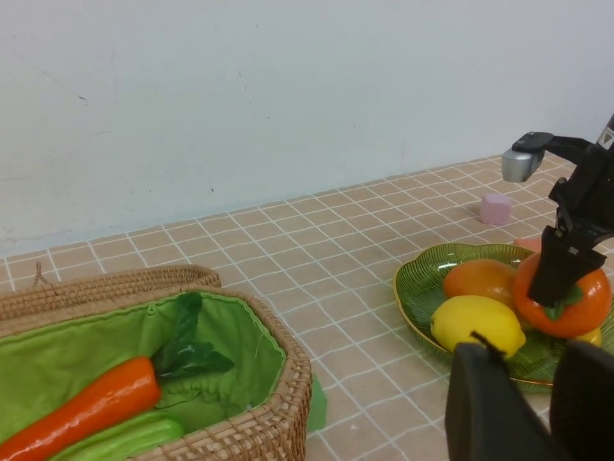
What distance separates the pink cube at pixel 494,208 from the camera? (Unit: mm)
Roughly 872 millimetres from the viewpoint.
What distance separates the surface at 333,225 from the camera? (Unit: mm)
Roughly 849 millimetres from the viewpoint.
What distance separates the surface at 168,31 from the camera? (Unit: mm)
Roughly 707 millimetres from the viewpoint.
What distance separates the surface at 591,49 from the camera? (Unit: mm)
Roughly 1159 millimetres from the viewpoint.
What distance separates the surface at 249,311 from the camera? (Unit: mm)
Roughly 442 millimetres from the viewpoint.
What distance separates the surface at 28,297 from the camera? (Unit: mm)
Roughly 561 millimetres from the viewpoint.
